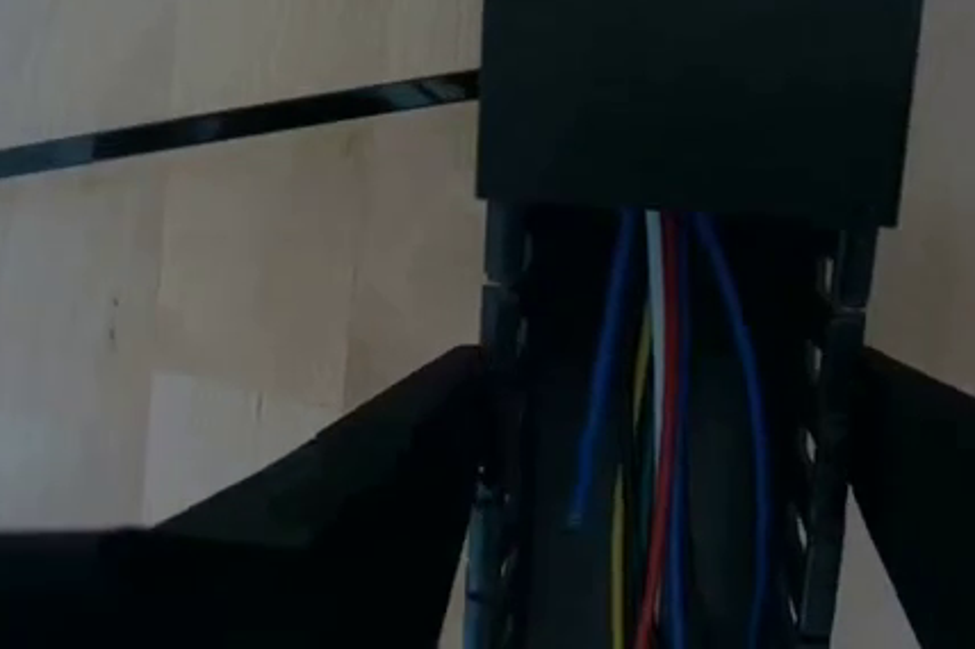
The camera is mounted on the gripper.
Left/right direction to push the black cover at x=707, y=12 to the thin black strip at x=162, y=137: left.
Distance to the camera of the thin black strip at x=162, y=137, compared with the black cover at x=707, y=12: farther.
best vertical move in the frame to get closer to the thin black strip at x=162, y=137: up
